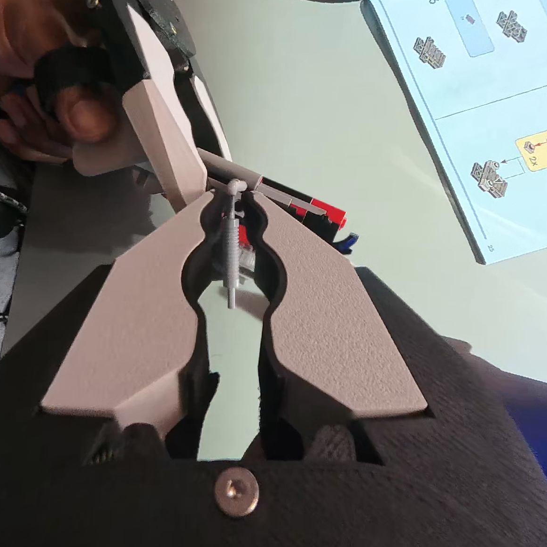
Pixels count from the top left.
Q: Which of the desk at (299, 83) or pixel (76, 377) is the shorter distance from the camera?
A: Pixel (76, 377)
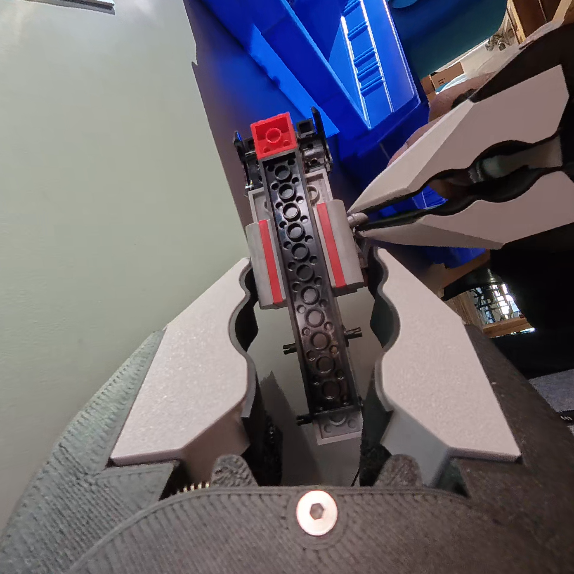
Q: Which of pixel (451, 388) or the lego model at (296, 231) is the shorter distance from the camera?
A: Pixel (451, 388)
